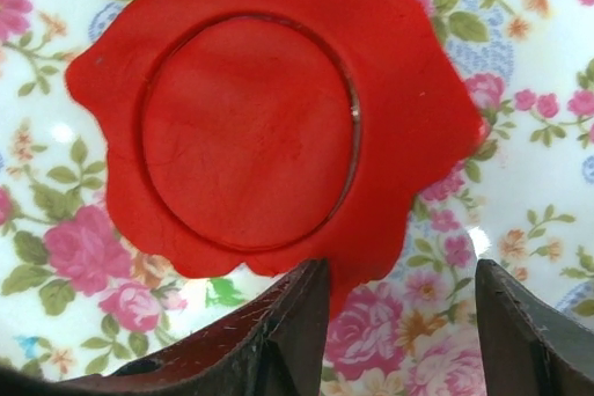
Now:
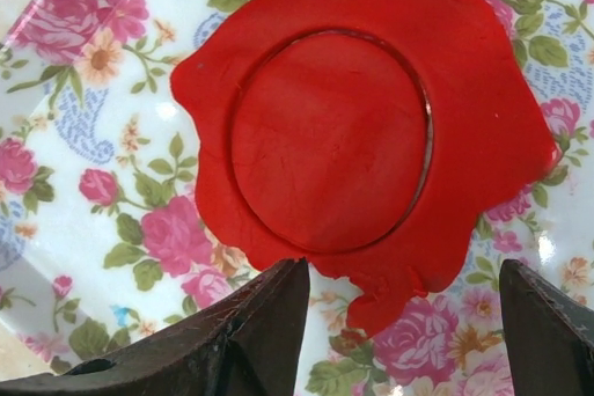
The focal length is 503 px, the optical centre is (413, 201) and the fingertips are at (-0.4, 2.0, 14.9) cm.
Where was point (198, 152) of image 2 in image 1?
[106, 155]
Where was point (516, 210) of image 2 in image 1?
[450, 188]
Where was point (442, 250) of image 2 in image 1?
[380, 236]
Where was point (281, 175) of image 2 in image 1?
[202, 173]
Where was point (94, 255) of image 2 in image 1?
out of view
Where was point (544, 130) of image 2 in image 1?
[471, 105]
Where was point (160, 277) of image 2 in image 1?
[72, 298]
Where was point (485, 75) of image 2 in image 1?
[408, 54]
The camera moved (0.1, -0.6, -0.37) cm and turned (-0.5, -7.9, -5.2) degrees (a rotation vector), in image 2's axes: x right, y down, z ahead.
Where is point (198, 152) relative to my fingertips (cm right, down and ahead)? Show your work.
Match in image 1: (106, 155)
Lens distortion: small
Corrected for the turn = (106, 155) rotated by (0.5, 7.9, 5.2) degrees = (199, 131)
Shift in y = 131 - 152 = -21 px
Pixels from centre = 131 - 201 = -70 px
Depth = (focal length · move down - pixels from centre · move ahead) / shift = (503 · (-0.6) - (-70) · (-0.37)) / (-21) = (-301.8 - 25.9) / (-21) = -327.7 / (-21) = 15.6 cm
Right of the camera = (x - centre x) · depth / focal length = (198 - 413) · 15.6 / 503 = -6.7 cm
Down from the camera = (y - centre y) · depth / focal length = (152 - 201) · 15.6 / 503 = -1.5 cm
From the fingertips = (right, down, depth) - fingertips = (-6.7, -1.5, 15.6) - (-0.4, 2.0, 14.9) = (-6.3, -3.5, 0.7) cm
Is that point where the fingertips would close? no
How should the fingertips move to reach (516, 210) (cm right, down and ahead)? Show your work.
Match in image 1: (450, 188)
Lens distortion: small
Corrected for the turn = (450, 188) rotated by (0.5, 7.9, 5.2) degrees = (522, 190)
Shift in y = 190 - 210 = -20 px
Pixels from centre = 190 - 201 = -11 px
Depth = (focal length · move down - pixels from centre · move ahead) / shift = (503 · (-0.6) - (-11) · (-0.37)) / (-20) = (-301.8 - 4.07) / (-20) = -305.87 / (-20) = 15.3 cm
Right of the camera = (x - centre x) · depth / focal length = (516 - 413) · 15.3 / 503 = 3.1 cm
Down from the camera = (y - centre y) · depth / focal length = (210 - 201) · 15.3 / 503 = 0.3 cm
From the fingertips = (right, down, depth) - fingertips = (3.1, 0.3, 15.3) - (-0.4, 2.0, 14.9) = (3.5, -1.7, 0.4) cm
Is that point where the fingertips would close? no
